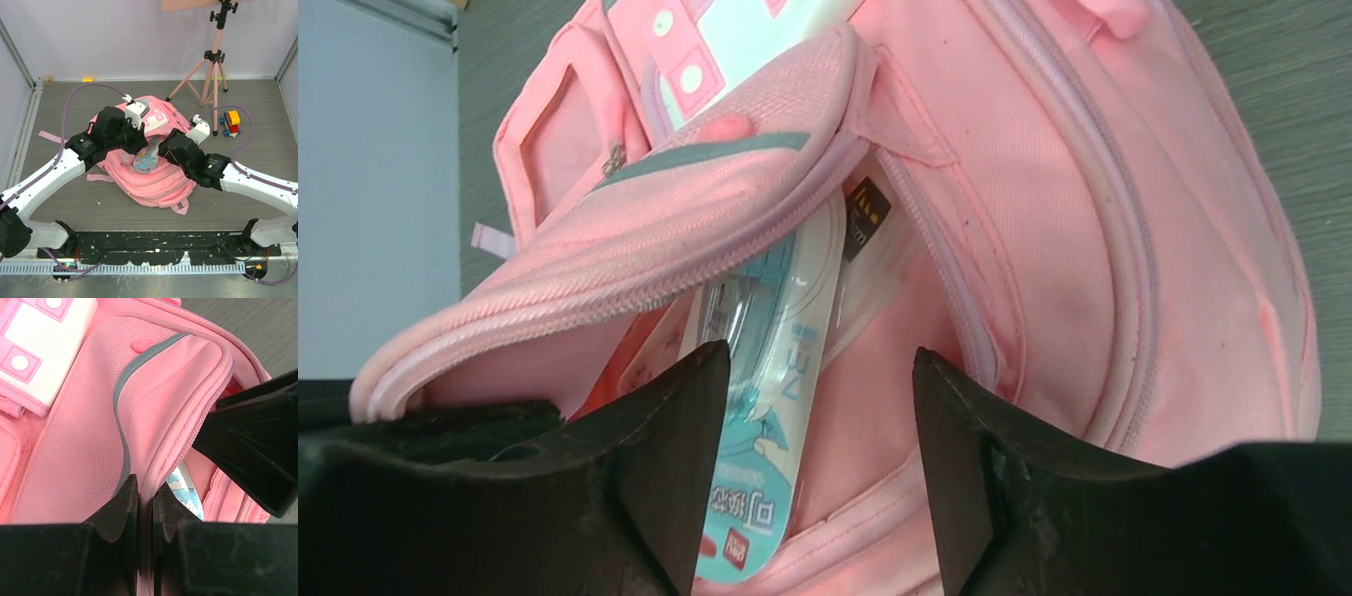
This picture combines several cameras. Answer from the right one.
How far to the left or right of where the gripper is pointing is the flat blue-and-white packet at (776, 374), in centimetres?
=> left by 1.5
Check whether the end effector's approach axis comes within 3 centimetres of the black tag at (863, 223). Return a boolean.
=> True
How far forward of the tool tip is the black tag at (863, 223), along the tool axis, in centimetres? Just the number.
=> 5.5
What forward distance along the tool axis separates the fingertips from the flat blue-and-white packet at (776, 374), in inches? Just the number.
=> 0.8
